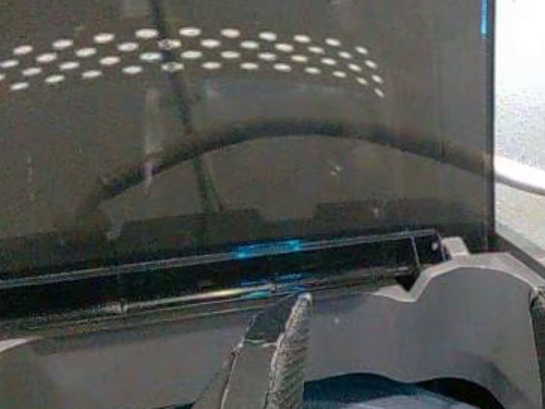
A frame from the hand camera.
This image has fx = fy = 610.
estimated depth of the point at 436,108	39.8 cm
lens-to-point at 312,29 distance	37.5 cm
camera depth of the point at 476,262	39.1 cm
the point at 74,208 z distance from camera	38.9 cm
